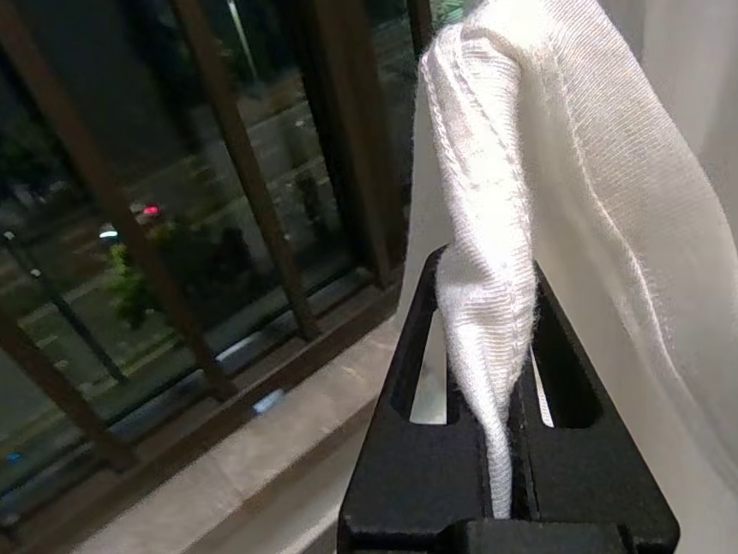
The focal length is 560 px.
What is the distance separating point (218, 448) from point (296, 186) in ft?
1.134

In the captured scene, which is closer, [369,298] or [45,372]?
[45,372]

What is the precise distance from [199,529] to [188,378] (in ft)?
0.579

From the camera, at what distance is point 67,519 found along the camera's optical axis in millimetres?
663

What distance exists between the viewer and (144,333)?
66.1cm

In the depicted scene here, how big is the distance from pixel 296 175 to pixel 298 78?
0.114 metres

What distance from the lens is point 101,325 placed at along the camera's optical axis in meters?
0.631

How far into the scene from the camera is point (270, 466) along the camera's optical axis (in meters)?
0.697

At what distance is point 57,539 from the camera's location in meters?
0.662

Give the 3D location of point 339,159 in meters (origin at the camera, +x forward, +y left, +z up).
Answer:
(0.710, 0.034, 0.147)

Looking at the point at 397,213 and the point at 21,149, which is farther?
the point at 397,213

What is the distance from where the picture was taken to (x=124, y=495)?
687 millimetres

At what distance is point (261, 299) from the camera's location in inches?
29.17

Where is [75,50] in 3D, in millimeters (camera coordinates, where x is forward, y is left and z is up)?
(509, 250, 196)

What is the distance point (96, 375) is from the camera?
64.9cm

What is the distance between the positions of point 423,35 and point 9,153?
0.454m
